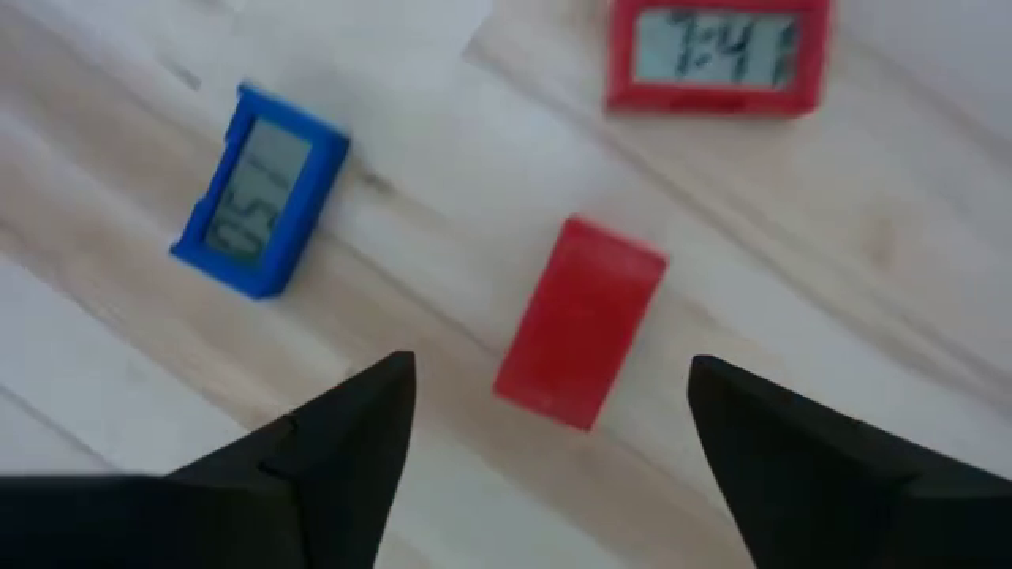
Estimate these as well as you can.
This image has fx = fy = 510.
**After turning the picture upside down, would the pale display end up nearer the top edge than the red clock? Format: JSON**
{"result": "yes"}

**In top-left-origin pixel coordinates, is the y of the red rectangular block at <581, 321> minus the y of the pale display negative or positive? Format: JSON**
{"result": "positive"}

**Say someone nudges the pale display straight away from the middle of the picture. Would it slide right or left? Format: JSON**
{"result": "left"}

**Which half of a non-mirrored copy of this photo contains the pale display, right or left? Format: JSON**
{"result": "left"}

